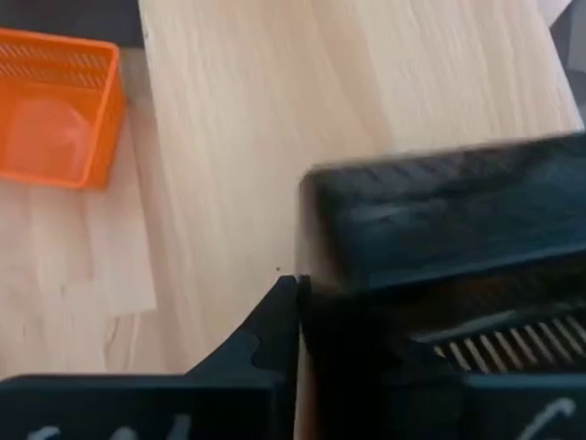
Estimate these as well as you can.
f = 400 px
[INFO] real distance point column 227, row 83 to point column 261, row 70 (millimetres): 18
[INFO] point-to-point distance point column 81, row 72–point column 55, row 98 (millimetres): 40
[INFO] depth to point column 227, row 83 (millimetres): 193
